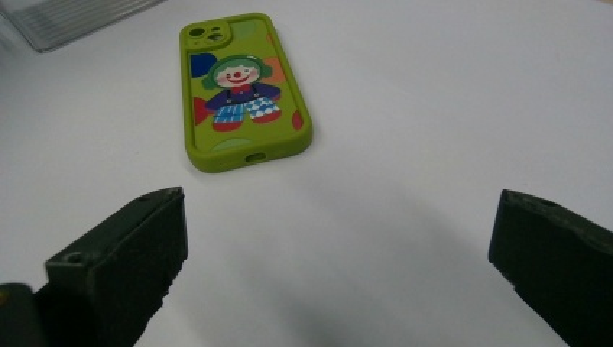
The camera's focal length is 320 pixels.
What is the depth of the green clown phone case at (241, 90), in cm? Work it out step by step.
Actual span ~ 7.5 cm
Opposite edges: (182, 102), (294, 80)
Span in the image = sqrt((294 - 182)**2 + (102 - 80)**2) = 114 px
Depth = focal length * actual span / span in the image = 320 * 7.5 / 114 = 21.1 cm
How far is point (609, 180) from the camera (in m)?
0.167
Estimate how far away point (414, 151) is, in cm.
18.6
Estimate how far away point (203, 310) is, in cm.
13.9
